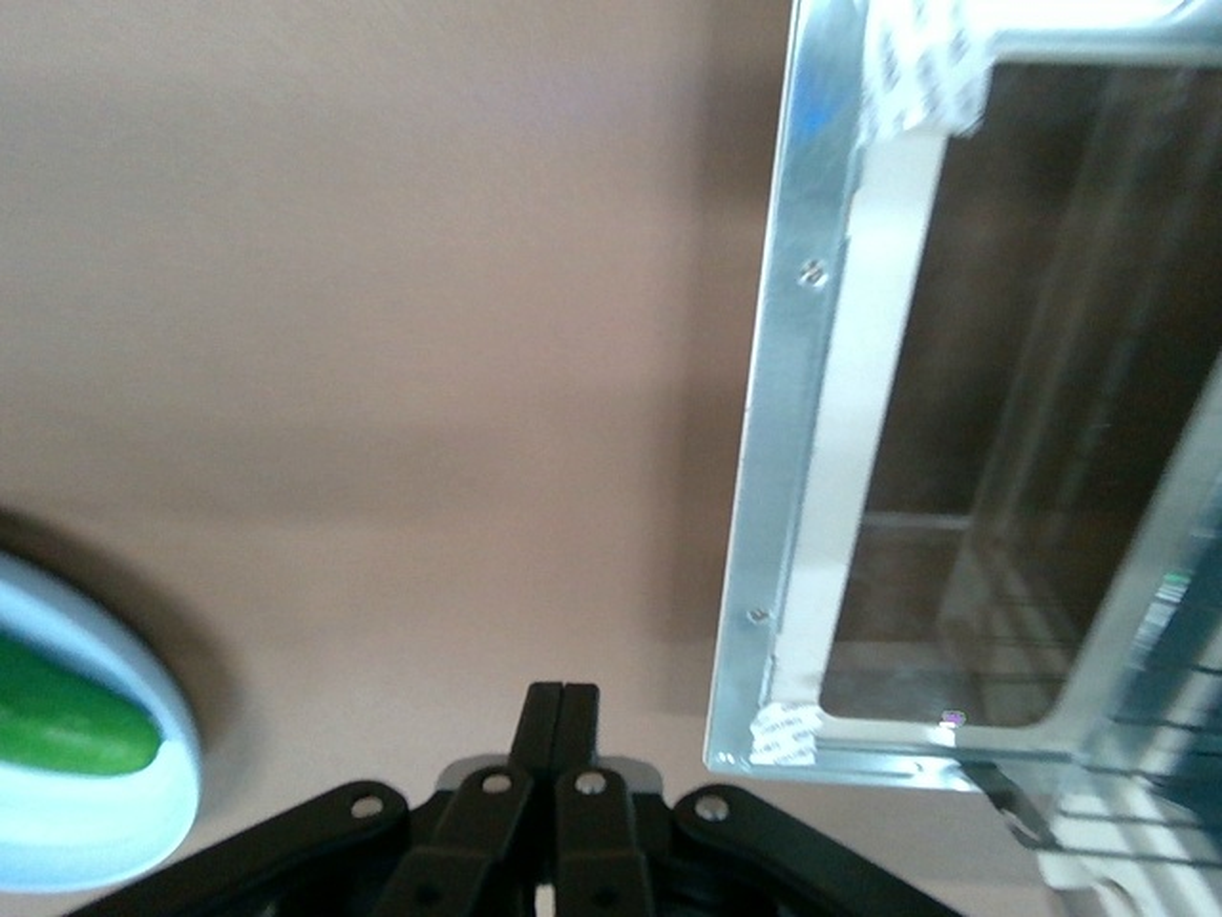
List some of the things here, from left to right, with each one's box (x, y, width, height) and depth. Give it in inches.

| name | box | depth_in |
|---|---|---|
| green cucumber | [0, 634, 162, 142] | 11.8 |
| light blue bowl | [0, 552, 200, 340] | 14.5 |

